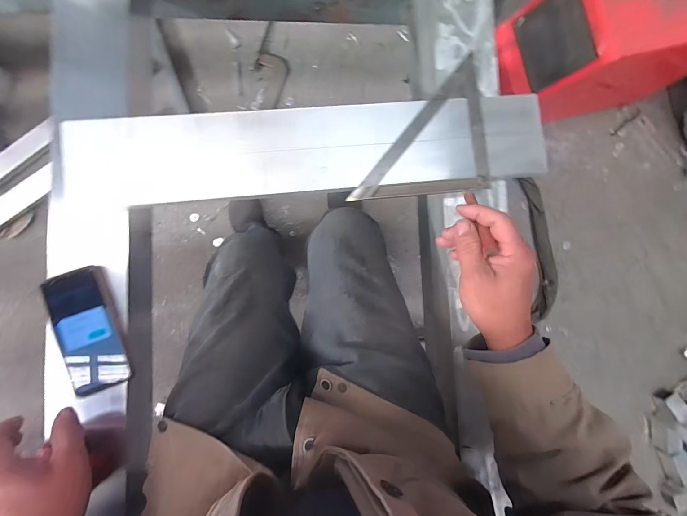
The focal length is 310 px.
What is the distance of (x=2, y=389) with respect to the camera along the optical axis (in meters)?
0.957

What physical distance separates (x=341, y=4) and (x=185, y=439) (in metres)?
0.764

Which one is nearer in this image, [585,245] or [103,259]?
[103,259]

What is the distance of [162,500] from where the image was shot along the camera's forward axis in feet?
1.126

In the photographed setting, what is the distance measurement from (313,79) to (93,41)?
28.93 inches

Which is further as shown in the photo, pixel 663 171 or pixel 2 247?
pixel 663 171

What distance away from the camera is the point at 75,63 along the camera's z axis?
45.6 cm

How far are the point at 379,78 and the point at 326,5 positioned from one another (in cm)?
51.4

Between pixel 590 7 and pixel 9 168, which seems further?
pixel 9 168

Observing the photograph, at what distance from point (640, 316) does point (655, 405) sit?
302mm

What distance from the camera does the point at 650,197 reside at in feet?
3.772

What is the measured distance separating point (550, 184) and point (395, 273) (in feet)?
2.090

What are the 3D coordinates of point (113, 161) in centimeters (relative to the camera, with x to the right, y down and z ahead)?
(-31.5, -13.2, 42.8)

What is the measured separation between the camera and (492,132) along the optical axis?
464 millimetres

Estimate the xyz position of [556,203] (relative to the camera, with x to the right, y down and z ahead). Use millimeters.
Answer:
(742, -190, 1091)

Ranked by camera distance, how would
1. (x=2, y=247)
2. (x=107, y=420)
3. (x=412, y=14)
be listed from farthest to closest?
1. (x=2, y=247)
2. (x=412, y=14)
3. (x=107, y=420)

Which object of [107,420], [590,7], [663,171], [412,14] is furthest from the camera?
[663,171]

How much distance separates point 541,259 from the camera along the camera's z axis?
107.8 cm

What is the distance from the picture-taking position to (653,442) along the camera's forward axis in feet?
3.557

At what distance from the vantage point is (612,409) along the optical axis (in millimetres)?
1069

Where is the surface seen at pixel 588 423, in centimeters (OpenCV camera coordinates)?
(23.6, 15.9, 30.1)

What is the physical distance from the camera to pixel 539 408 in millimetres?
306

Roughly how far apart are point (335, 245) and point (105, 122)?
13.53 inches
